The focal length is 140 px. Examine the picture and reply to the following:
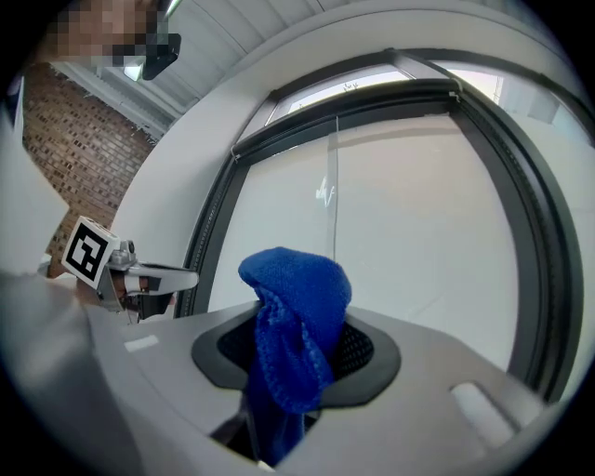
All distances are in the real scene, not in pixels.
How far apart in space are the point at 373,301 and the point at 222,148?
0.815 metres

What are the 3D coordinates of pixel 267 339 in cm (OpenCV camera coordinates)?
(-1.7, 5.9, 6.8)

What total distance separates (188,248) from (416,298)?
0.654 metres

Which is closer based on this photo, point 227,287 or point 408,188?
point 408,188

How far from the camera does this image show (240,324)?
0.067 m

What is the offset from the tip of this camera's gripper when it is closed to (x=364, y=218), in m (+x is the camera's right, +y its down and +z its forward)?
(0.146, -0.089, 0.164)

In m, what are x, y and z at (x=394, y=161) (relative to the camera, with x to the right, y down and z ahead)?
(0.232, -0.177, 0.273)

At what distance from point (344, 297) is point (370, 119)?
1.625 feet

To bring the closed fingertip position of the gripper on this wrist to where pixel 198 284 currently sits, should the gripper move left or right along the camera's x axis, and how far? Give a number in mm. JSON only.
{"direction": "left", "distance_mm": 325}

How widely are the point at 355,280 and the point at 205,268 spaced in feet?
1.524

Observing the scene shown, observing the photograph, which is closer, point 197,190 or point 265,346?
point 265,346

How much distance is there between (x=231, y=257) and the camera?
1.455 ft

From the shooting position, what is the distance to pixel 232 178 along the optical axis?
534 millimetres

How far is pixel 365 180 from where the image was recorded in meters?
0.296

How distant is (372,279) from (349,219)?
12.8 cm

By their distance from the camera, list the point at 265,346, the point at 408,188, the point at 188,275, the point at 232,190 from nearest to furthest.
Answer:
the point at 265,346 < the point at 188,275 < the point at 408,188 < the point at 232,190

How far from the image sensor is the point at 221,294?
40.8 cm

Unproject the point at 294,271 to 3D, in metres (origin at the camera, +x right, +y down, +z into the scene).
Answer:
(-0.002, 0.022, 0.085)

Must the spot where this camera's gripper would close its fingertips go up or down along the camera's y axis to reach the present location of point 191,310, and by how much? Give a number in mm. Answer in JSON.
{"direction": "down", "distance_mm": 193}

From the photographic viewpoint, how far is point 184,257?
0.436m

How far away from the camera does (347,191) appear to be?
0.312 metres

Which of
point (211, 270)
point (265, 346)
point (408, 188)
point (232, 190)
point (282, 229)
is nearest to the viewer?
point (265, 346)

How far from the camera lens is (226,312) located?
0.245 ft

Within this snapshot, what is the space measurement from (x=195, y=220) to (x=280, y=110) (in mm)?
1045

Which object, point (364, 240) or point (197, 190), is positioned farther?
point (197, 190)

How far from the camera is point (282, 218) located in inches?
15.20

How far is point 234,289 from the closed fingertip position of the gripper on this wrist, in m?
0.349
